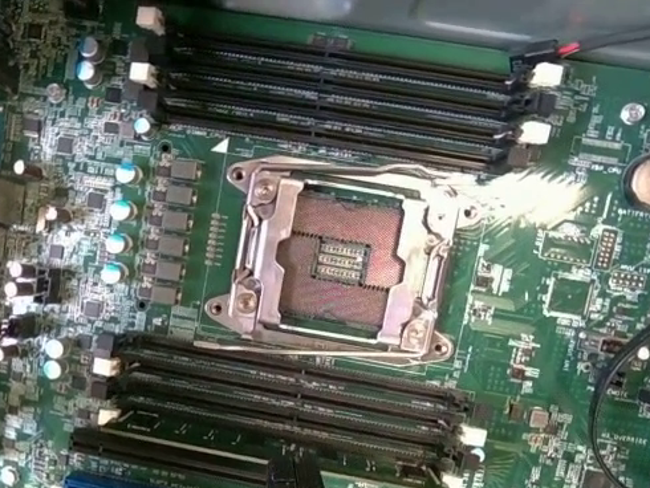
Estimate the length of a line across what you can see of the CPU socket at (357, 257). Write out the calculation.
True size ≈ 8.2 cm
Edges: (240, 239), (445, 271)
Size in pixels = √((445 - 240)² + (271 - 239)²) = 207 px
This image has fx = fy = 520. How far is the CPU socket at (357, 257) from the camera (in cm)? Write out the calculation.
Distance from the camera = focal length × true size / size in pixels = 520 × 8.2 / 207 = 20.6 cm
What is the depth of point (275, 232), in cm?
20.6
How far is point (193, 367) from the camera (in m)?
0.22
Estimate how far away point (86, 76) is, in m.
0.21
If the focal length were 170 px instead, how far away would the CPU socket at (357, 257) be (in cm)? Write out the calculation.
Distance from the camera = focal length × true size / size in pixels = 170 × 8.2 / 207 = 6.7 cm
